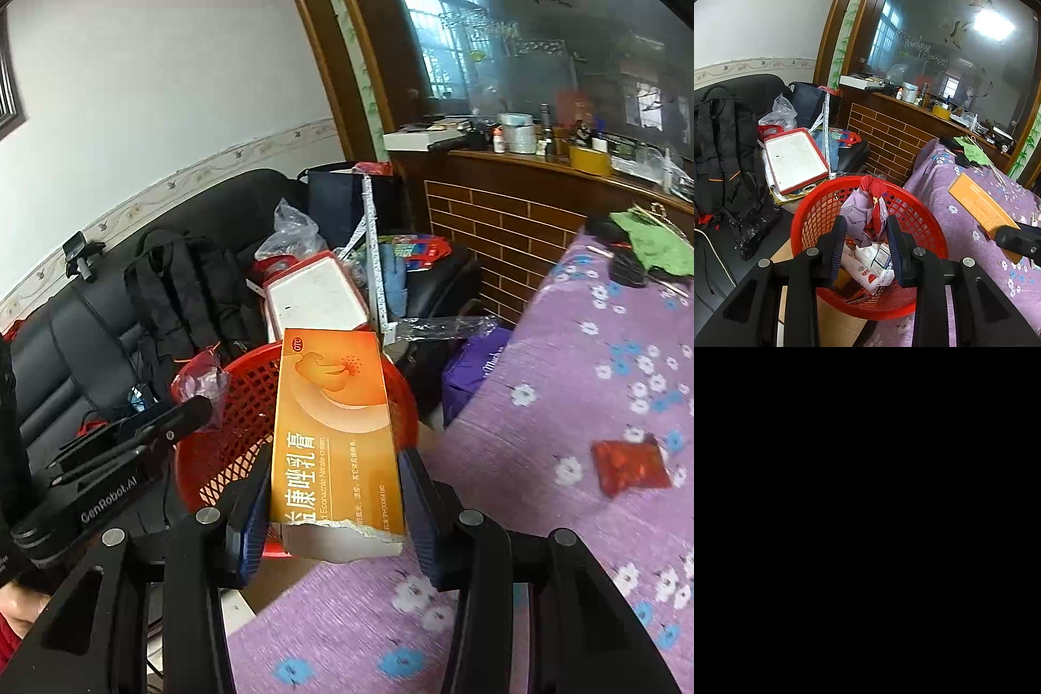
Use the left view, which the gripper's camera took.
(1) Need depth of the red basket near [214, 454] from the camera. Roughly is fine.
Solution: 287 millimetres
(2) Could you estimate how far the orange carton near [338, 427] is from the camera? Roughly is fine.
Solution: 119 millimetres
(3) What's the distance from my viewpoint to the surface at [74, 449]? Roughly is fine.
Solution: 146 millimetres
